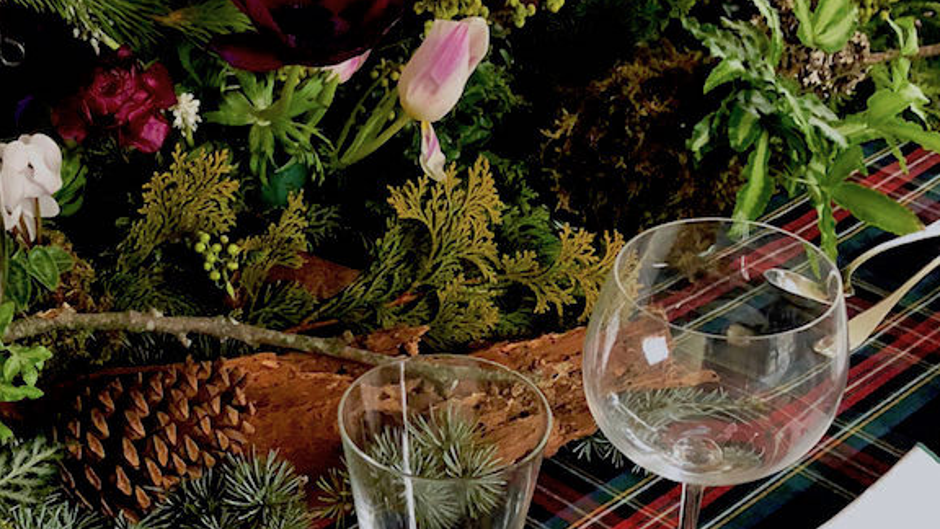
Q1. Would you say the wine glass at (705, 418) lies more than 200 cm from where the camera is? Reply YES or NO.
A1. NO

Q2. Estimate the distance from the camera to the surface at (412, 299). Measure in cm. Answer in a sentence.
A2. It's about 95.7 cm away.

Q3. How far is the pine cone at (149, 431) from where the picture was taken? Measure in cm. Answer in a sentence.
A3. It's 88.6 cm away.

